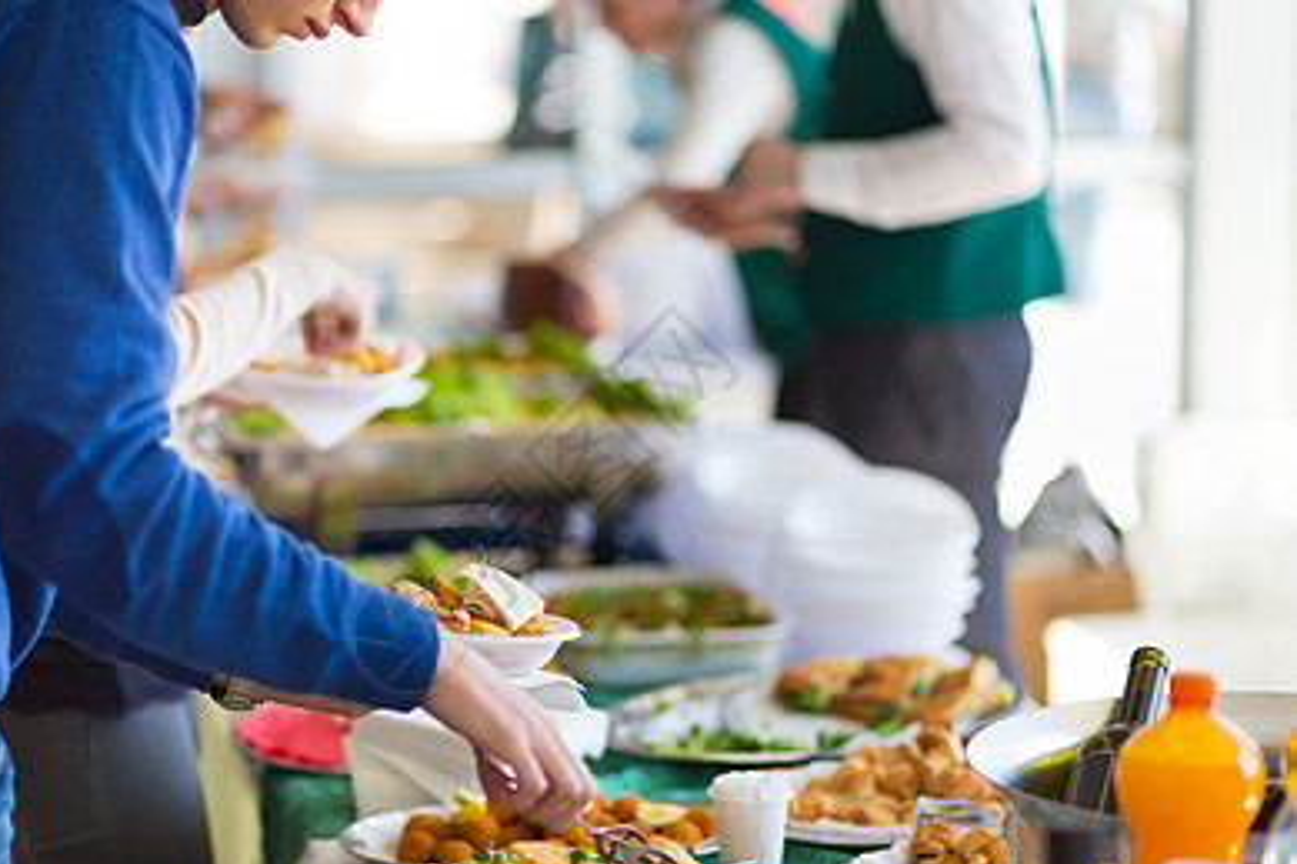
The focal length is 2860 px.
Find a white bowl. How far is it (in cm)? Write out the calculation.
Pixel: (881, 515)
Endpoints: (788, 512), (978, 522)
Size in pixels = √((978 − 788)² + (522 − 512)²) = 190 px
Physical size ≈ 24.1 cm
Distance = focal length × physical size ÷ size in pixels = 2860 × 24.1 ÷ 190 = 362.8 cm
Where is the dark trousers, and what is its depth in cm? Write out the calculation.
Pixel: (928, 425)
Endpoints: (878, 328), (1018, 682)
Size in pixels = √((1018 − 878)² + (682 − 328)²) = 381 px
Physical size ≈ 55.6 cm
Distance = focal length × physical size ÷ size in pixels = 2860 × 55.6 ÷ 381 = 417.4 cm
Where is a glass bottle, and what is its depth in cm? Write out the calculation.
Pixel: (1118, 732)
Endpoints: (1081, 805), (1158, 648)
Size in pixels = √((1158 − 1081)² + (805 − 648)²) = 175 px
Physical size ≈ 13.4 cm
Distance = focal length × physical size ÷ size in pixels = 2860 × 13.4 ÷ 175 = 219.0 cm
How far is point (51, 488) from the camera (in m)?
1.96
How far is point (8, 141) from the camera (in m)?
1.97
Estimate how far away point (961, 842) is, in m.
2.48
